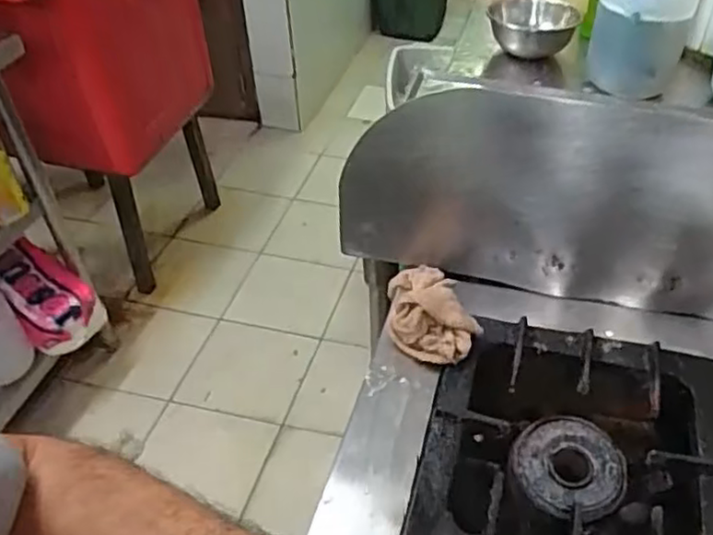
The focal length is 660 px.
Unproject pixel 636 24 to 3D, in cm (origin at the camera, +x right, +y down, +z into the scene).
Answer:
(44.9, -38.9, 104.6)

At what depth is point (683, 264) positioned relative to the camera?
0.744m

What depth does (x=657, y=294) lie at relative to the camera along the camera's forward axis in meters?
0.773

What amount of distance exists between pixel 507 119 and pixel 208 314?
1.533 metres

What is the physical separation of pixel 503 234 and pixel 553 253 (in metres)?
0.065

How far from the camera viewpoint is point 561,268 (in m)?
0.791

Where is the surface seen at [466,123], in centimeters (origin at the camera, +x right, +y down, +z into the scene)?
(11.9, -15.3, 71.2)

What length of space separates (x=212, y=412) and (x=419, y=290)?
1.172 meters

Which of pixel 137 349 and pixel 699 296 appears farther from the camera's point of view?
pixel 137 349

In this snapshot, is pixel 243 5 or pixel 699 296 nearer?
pixel 699 296

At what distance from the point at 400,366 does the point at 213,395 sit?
1.181m

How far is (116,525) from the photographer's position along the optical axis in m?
0.344

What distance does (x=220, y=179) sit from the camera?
265.3 cm

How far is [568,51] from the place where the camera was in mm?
1235

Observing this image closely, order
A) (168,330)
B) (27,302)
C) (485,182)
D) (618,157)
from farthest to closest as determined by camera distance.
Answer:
(168,330) → (27,302) → (485,182) → (618,157)

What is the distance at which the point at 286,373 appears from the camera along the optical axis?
1.890m

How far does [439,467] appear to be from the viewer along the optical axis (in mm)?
634

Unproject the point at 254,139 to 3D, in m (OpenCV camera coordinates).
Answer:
(-0.403, -0.516, 2.814)

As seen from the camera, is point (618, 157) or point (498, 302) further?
point (498, 302)

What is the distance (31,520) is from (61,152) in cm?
158.8

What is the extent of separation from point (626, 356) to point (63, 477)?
0.597 meters

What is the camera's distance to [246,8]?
2638 mm

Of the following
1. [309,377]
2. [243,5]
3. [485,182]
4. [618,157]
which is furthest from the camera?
[243,5]
